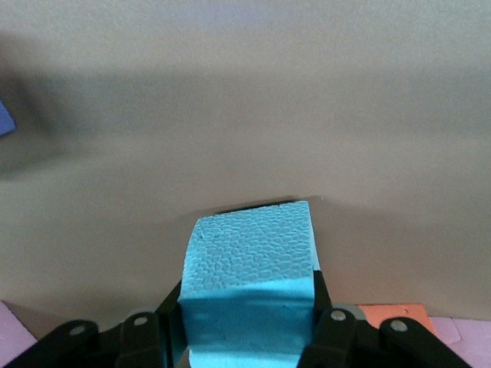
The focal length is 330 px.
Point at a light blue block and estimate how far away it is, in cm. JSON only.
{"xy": [247, 300], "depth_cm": 12.4}
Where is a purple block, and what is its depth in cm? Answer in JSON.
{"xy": [488, 344], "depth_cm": 19.5}
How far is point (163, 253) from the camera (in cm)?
20.2
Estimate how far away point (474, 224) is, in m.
0.185
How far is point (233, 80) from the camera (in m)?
0.161
